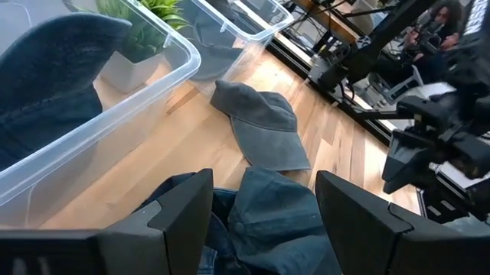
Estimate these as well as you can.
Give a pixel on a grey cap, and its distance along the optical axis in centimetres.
(263,125), 44.0 centimeters

